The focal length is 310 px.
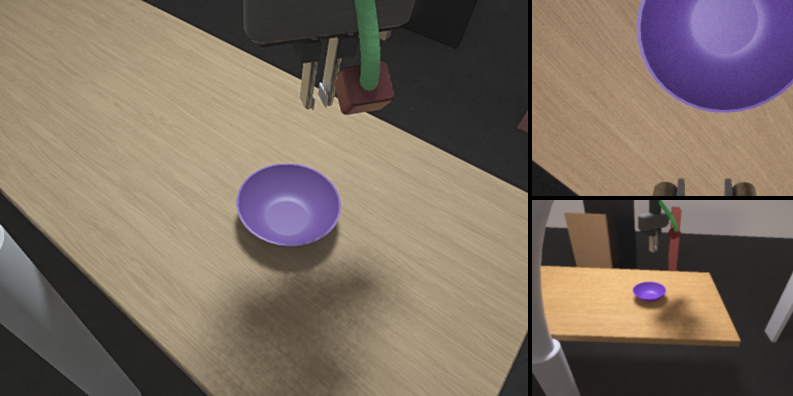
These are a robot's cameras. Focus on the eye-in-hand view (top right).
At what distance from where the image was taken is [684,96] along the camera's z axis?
0.281 m

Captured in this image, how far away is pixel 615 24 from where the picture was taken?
295 mm

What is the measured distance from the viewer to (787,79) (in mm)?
260

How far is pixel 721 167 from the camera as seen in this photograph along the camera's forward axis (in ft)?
1.217

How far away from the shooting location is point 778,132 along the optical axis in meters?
0.336

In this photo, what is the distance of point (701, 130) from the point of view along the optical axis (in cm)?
34.6

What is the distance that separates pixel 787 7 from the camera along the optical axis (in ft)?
0.821
